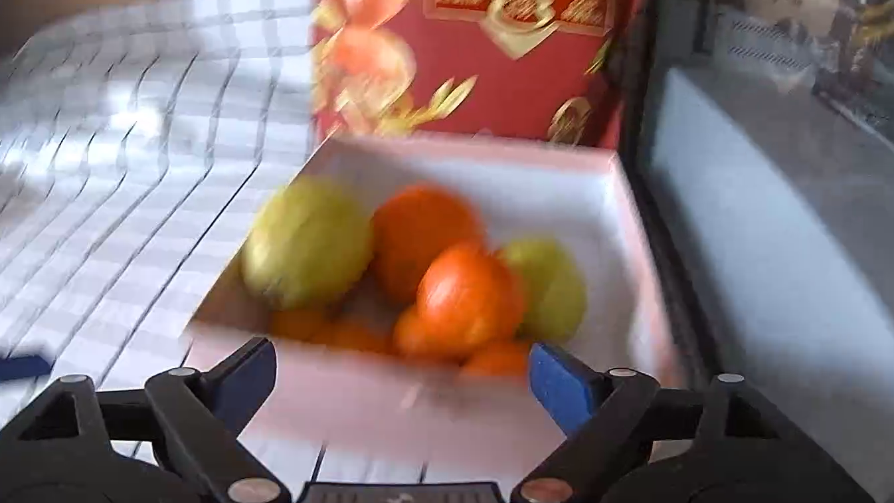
Horizontal move in the image needed to bring the pink box at [622, 206] to the orange at [468, 289]: left.
Which way the yellow-green fruit at [307, 238] moves to reach the orange at [468, 289], left or right in the image: right.
The orange at [468, 289] is the target; the vertical direction the pink box at [622, 206] needs to travel in the image is down.
